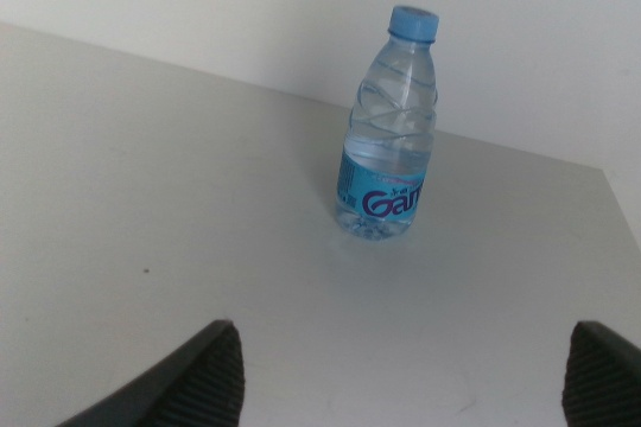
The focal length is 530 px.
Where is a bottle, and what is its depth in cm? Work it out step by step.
Location: (392, 131)
Endpoints: (349, 115), (434, 132)
Apparent span = sqrt((434 - 349)^2 + (132 - 115)^2) = 87 px
Real span ≈ 6.3 cm
Depth = focal length * real span / apparent span = 530 * 6.3 / 87 = 38.4 cm
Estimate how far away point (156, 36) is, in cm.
61.7
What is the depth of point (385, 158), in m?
0.378
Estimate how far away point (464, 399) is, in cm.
30.3
